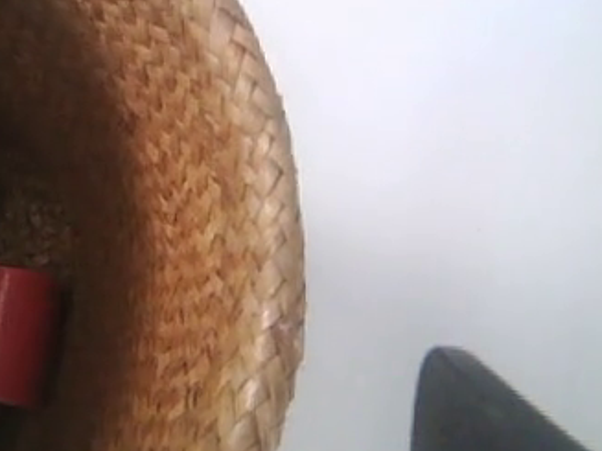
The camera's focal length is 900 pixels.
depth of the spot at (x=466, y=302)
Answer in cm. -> 49.2 centimeters
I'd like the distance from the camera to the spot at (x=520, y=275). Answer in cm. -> 50.7 centimeters
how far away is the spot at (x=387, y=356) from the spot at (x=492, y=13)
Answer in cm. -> 21.5 centimeters
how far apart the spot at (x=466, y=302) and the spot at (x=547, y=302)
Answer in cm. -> 4.7 centimeters
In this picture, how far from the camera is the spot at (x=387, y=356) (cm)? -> 47.0 centimeters
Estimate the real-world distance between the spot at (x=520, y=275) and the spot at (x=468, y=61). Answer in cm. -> 12.4 centimeters
